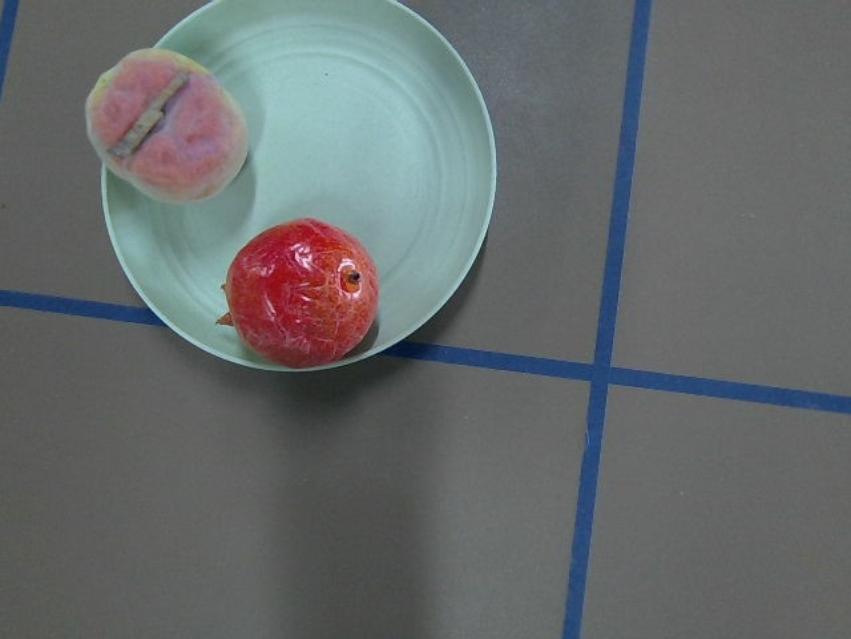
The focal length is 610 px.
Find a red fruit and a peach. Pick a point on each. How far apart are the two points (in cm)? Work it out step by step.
Red fruit: pixel (299, 286), depth ≈ 30.4 cm
Peach: pixel (166, 127), depth ≈ 31.6 cm
Offset in the image plane ≈ 10.9 cm
Depth offset = 31.6 − 30.4 = 1.2 cm
Straight-line distance = √(offset in the image plane² + depth offset²) = √(10.9² + 1.2²) = 11.0 cm
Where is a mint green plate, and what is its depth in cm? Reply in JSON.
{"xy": [364, 109], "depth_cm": 38.2}
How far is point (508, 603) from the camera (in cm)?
36.5
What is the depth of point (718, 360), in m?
0.369
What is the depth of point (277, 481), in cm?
37.5
